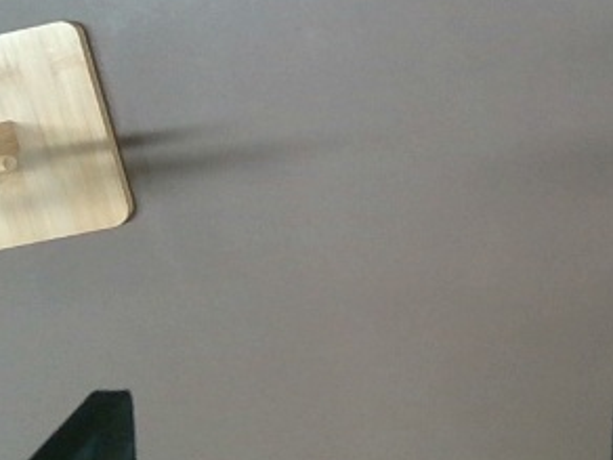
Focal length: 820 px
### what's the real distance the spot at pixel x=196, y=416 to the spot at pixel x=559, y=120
About 38.3 cm

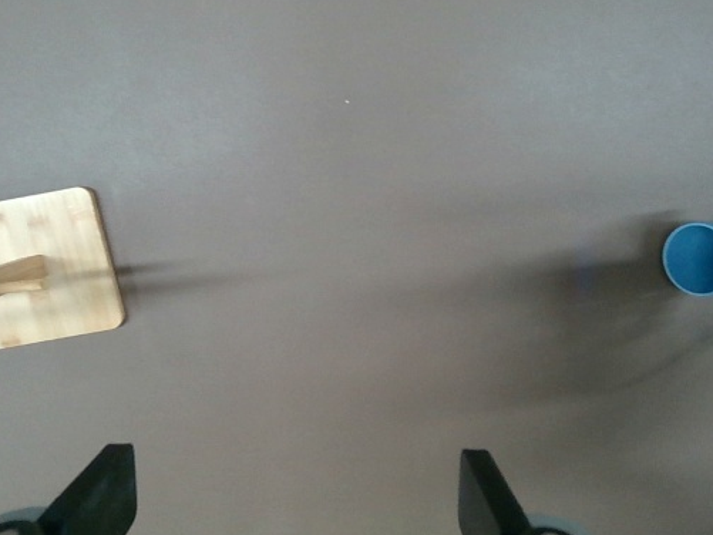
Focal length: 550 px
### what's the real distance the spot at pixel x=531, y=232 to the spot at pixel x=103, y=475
About 57.1 cm

